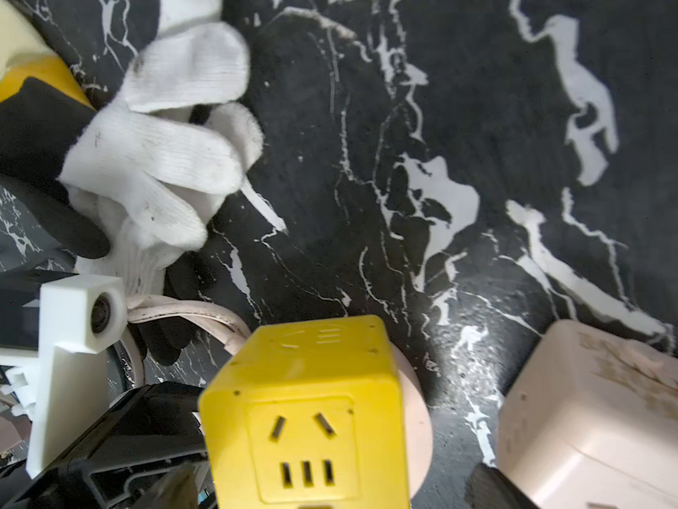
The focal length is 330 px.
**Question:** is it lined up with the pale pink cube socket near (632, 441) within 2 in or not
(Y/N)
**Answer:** N.

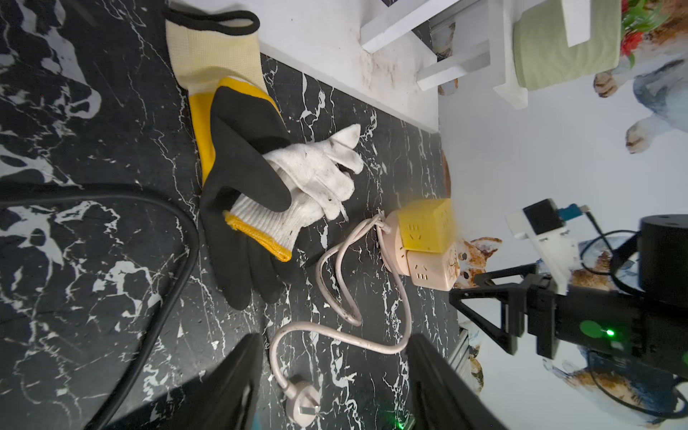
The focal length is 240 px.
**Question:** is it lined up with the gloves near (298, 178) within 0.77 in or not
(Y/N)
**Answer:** N.

